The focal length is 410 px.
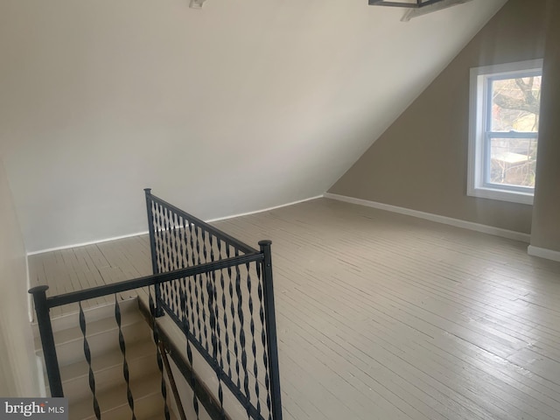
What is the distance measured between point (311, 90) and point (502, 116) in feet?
7.17

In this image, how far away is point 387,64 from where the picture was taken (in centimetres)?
439

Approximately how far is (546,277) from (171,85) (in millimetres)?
3602

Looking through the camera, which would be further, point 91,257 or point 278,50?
point 91,257

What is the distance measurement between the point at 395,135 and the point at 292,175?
1569mm

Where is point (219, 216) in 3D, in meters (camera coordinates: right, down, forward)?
(-0.91, 0.10, 6.07)

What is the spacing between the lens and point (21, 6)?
2275 millimetres

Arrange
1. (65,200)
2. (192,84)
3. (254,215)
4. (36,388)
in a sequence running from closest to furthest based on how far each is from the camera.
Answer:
(36,388)
(192,84)
(65,200)
(254,215)

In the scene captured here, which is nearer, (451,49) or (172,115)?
(172,115)

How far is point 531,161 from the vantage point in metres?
4.34

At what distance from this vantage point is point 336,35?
3.60 m

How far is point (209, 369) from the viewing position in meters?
2.63

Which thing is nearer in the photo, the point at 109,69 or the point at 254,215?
the point at 109,69

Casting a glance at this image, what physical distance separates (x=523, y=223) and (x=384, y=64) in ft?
7.52

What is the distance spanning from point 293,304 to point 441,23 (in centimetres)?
316

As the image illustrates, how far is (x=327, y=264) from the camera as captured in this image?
4.21 meters

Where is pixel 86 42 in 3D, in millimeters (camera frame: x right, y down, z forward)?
(-1270, -1098, 2664)

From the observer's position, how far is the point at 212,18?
9.52 feet

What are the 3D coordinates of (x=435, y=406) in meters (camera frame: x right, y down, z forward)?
(0.83, 1.04, 2.16)

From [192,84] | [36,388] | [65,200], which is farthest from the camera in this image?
[65,200]

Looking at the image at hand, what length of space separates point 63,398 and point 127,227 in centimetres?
389

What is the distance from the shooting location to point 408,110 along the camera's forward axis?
550 cm

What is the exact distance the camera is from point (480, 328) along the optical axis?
284cm
